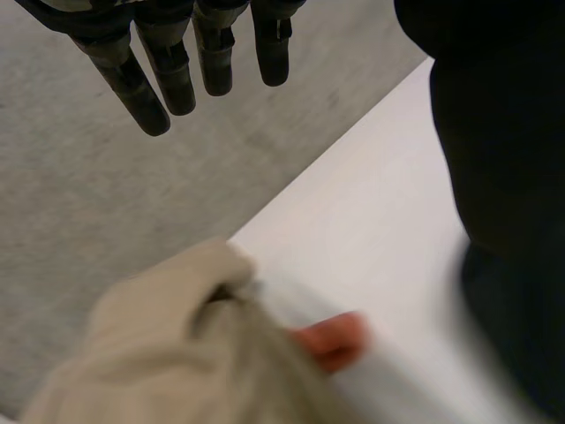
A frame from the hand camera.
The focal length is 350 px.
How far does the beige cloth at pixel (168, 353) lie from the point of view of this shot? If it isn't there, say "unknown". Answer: I'd say 22.9 cm.
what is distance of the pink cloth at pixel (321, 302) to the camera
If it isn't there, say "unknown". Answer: unknown
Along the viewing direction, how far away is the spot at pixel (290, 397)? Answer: It's roughly 22.7 cm from the lens.
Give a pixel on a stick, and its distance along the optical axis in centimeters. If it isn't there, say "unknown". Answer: unknown
